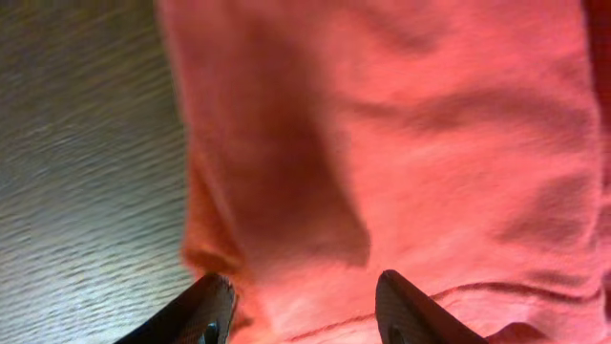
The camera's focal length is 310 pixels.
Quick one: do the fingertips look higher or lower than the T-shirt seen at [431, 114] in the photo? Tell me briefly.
The fingertips are lower in the photo.

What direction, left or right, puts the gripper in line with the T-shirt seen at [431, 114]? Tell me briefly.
Right, I think.

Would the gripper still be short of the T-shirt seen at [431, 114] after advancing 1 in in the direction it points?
no

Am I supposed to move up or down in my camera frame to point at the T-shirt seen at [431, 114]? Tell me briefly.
Up, in the image.

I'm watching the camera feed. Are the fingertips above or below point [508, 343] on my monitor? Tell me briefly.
The fingertips appear above point [508, 343] in the camera image.

